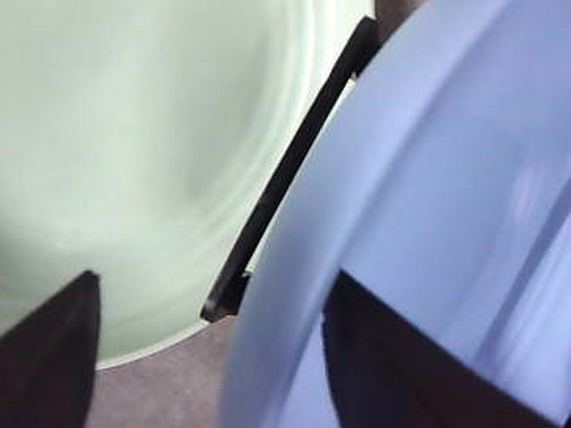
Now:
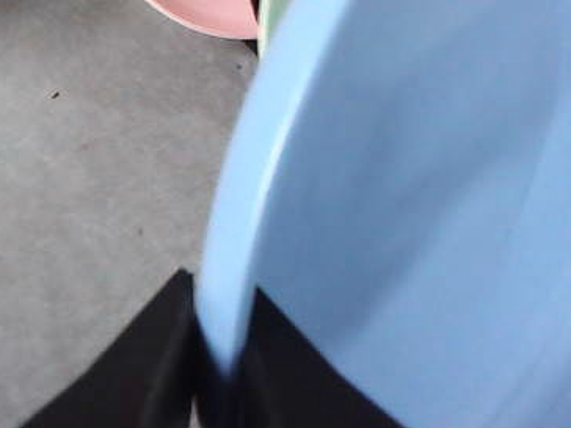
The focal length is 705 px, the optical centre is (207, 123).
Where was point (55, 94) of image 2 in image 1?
out of view
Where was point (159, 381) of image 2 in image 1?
on the gripper
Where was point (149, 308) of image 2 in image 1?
on the gripper
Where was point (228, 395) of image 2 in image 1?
on the gripper
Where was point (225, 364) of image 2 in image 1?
on the gripper
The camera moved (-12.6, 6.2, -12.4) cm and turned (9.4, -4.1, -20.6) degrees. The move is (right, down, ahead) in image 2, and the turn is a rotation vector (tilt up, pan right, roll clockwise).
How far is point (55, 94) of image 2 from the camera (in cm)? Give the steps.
In image 1: out of view, so can't triangulate
Depth ≈ 46.4 cm
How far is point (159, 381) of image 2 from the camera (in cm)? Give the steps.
In image 1: it moves with the camera, so can't triangulate
Depth ≈ 8.4 cm
